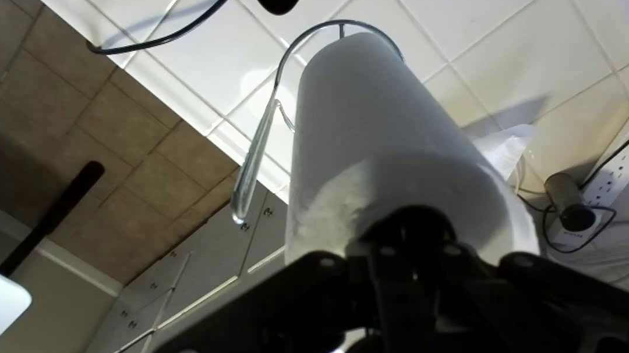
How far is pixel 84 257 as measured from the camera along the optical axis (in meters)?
2.32

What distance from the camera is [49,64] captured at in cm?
167.6

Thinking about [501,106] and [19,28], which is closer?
[501,106]

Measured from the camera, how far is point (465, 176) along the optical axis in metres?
0.15

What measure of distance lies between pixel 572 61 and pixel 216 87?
1.612ft

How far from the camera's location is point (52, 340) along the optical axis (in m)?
2.03

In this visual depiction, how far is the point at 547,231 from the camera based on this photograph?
0.73 m

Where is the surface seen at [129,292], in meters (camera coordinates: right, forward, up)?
(-0.983, 2.259, -0.617)

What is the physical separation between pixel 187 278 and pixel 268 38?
1.32 meters

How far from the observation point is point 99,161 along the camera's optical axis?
1926 mm

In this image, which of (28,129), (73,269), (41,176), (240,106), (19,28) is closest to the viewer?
(240,106)

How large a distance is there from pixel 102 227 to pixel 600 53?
7.241 ft

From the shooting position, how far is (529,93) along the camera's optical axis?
597 millimetres

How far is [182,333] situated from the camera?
0.303 feet

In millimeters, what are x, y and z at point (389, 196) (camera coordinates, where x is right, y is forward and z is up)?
(26, 150, -7)

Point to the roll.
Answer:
[371, 122]

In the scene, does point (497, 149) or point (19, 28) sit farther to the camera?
point (19, 28)

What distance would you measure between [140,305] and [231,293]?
0.88 metres
